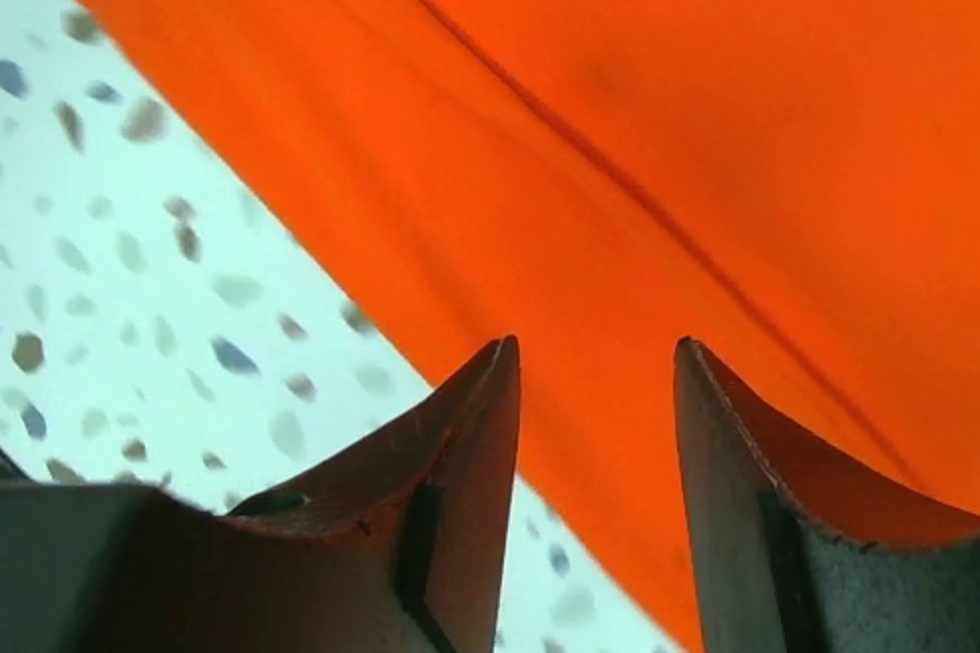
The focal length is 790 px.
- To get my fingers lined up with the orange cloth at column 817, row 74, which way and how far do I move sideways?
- Right by 0.067 m.
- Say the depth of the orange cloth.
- Around 0.238 m.
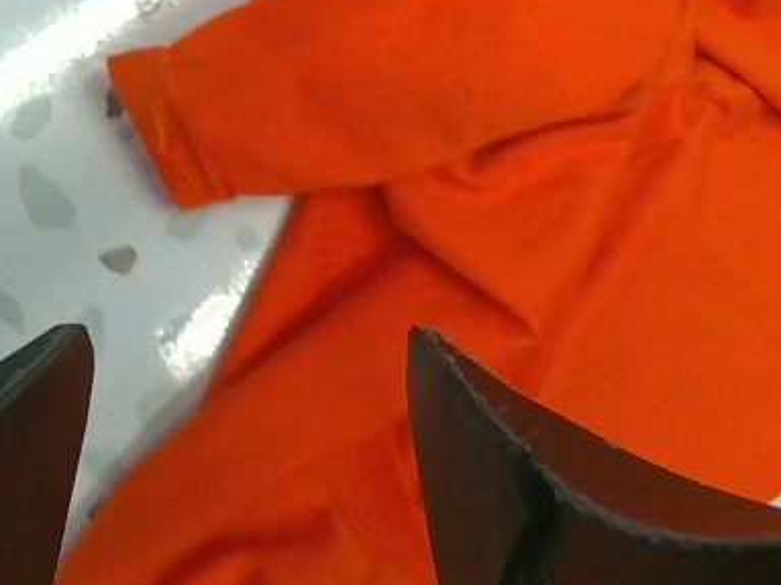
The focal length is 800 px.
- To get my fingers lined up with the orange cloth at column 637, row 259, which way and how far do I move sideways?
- Right by 0.145 m.
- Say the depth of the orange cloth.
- Around 0.310 m.
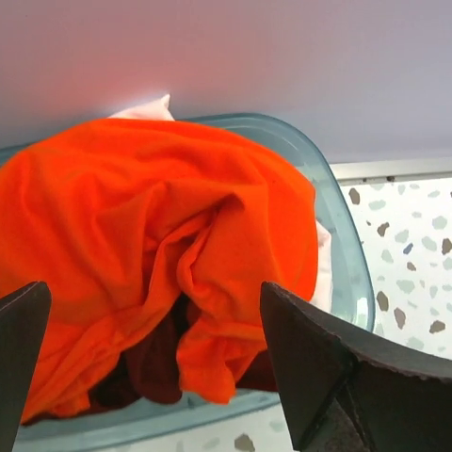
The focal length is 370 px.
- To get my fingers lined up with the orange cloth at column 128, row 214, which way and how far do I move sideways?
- Left by 0.020 m.
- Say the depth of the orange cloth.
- Around 0.234 m.
